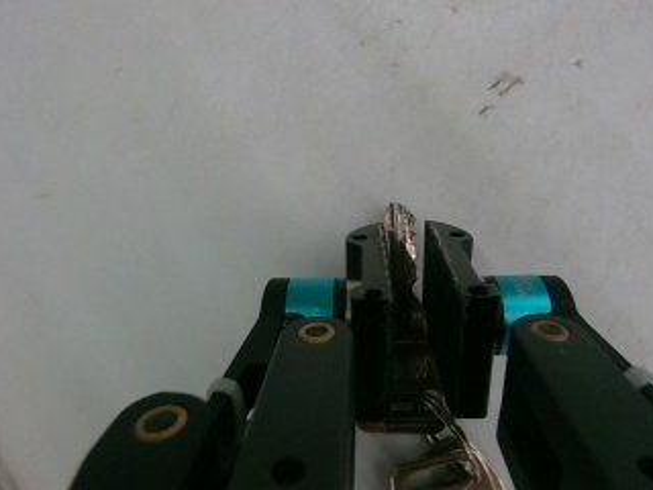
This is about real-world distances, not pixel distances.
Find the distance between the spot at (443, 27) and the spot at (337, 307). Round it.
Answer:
4 inches.
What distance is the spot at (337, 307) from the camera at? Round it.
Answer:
3 inches.
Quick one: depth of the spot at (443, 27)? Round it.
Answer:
5 inches.
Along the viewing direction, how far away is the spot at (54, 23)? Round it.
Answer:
5 inches.
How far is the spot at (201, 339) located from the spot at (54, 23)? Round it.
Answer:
4 inches.
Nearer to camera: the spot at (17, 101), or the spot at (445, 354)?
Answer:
The spot at (445, 354).
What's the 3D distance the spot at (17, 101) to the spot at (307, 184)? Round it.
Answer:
4 inches.
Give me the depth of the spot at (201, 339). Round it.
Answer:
5 inches.
